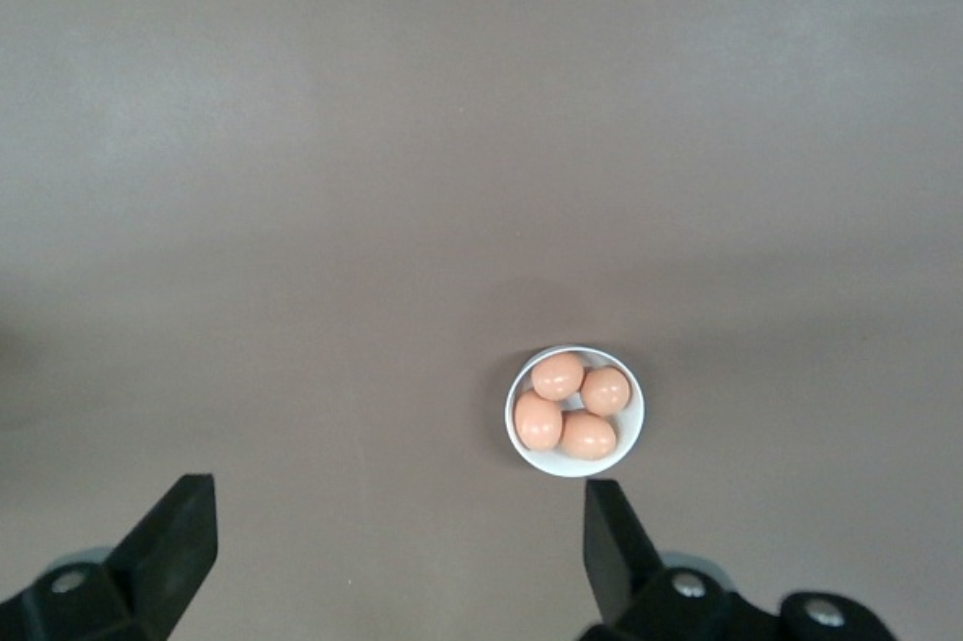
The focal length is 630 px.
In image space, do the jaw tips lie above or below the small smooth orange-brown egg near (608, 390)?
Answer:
Below.
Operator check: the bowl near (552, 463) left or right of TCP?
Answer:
Right.
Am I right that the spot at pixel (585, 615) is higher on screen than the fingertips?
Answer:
No.
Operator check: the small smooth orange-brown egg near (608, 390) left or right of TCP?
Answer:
Right.
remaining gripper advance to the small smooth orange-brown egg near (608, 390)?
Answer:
Approximately 35.4 cm.
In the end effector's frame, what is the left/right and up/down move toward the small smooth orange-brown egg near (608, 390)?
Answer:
Right by 14.9 cm, down by 8.8 cm.
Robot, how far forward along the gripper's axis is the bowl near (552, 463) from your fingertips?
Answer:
Approximately 36.2 cm.
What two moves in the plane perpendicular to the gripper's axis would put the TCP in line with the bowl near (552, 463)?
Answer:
Right by 10.6 cm, down by 15.6 cm.
